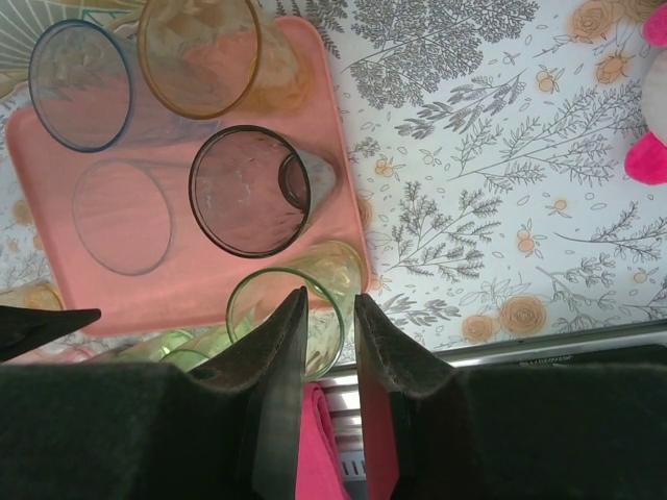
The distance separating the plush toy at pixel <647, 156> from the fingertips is twenty-eight centimetres.
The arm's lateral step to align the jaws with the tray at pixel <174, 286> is eighteen centimetres left.
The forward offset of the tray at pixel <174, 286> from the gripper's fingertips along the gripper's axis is eighteen centimetres.
